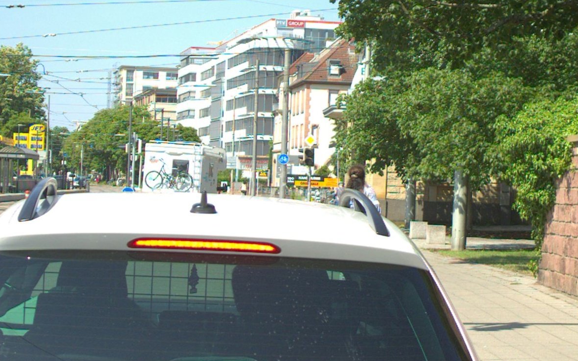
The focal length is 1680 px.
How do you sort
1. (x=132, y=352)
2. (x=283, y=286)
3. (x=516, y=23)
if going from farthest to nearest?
1. (x=516, y=23)
2. (x=283, y=286)
3. (x=132, y=352)

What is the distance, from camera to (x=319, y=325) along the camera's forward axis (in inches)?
150

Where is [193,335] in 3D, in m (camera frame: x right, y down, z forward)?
(-0.21, 0.34, 3.66)

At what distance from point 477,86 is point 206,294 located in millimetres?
35752

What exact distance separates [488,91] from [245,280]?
117 feet

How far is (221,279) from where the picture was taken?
3.82 metres

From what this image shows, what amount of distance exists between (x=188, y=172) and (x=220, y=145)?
1.94m

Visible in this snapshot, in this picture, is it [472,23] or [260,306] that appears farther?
[472,23]

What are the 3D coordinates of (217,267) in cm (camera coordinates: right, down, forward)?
(-17, 21, 398)

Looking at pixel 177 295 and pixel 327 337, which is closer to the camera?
pixel 327 337

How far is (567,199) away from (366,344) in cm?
1881

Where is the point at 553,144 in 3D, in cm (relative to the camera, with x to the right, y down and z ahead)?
(345, -47, 2197)

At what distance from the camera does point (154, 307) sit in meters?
3.86

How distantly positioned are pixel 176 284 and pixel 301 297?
312mm

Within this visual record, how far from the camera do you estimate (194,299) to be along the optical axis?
3858 millimetres

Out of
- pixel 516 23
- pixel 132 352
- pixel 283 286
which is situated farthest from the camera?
pixel 516 23

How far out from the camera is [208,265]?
3.90 meters

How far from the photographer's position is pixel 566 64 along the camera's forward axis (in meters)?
40.5

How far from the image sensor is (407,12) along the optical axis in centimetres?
2971

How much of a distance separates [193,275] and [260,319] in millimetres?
214

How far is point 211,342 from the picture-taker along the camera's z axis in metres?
3.72

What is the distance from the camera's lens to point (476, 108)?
40.7 metres

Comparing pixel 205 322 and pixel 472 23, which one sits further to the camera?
pixel 472 23
